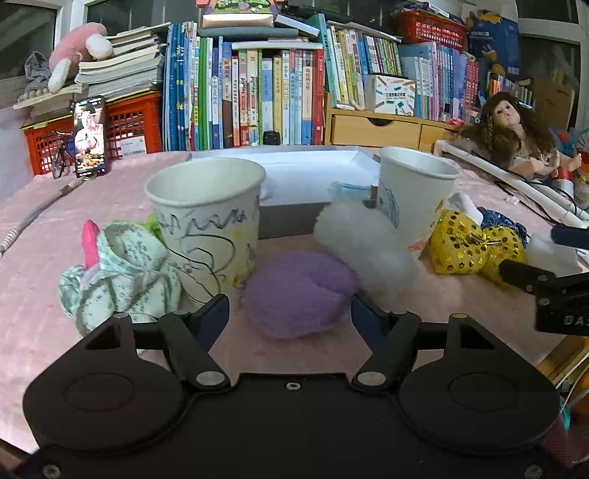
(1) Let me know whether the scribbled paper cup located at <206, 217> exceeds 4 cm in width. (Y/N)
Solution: Y
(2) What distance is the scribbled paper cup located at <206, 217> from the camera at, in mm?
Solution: It's roughly 132 mm from the lens.
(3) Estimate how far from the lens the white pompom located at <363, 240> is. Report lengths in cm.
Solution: Depth: 16.3 cm.
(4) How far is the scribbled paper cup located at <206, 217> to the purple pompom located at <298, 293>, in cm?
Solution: Looks like 6.6 cm.
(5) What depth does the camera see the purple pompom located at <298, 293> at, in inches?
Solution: Around 6.0 in.
